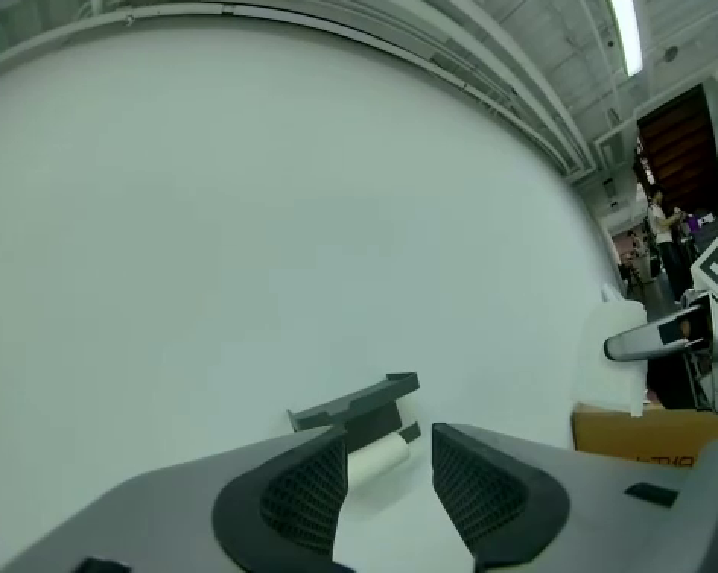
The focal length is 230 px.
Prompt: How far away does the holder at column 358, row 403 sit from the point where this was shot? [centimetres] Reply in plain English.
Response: Maybe 25.7 centimeters.

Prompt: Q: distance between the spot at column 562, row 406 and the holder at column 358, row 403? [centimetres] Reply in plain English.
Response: It's about 88.2 centimeters.

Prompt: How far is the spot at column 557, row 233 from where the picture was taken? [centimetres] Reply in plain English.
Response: I'd estimate 115.8 centimeters.

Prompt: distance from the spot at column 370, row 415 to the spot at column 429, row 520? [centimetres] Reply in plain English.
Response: Roughly 27.1 centimeters.

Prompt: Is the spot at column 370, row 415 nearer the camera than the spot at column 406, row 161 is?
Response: Yep.

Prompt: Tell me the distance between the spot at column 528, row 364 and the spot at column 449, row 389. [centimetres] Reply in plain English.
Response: Looks like 36.9 centimeters.

